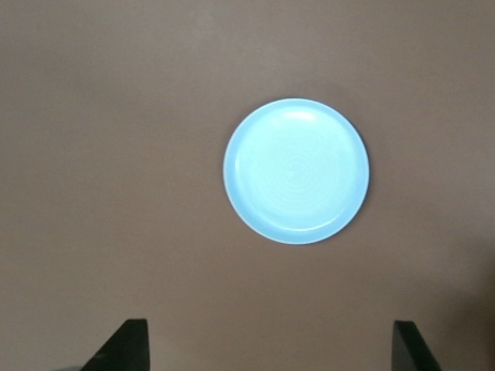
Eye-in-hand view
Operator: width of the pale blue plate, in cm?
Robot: 18.7 centimeters
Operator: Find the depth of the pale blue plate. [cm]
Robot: 53.6 centimeters
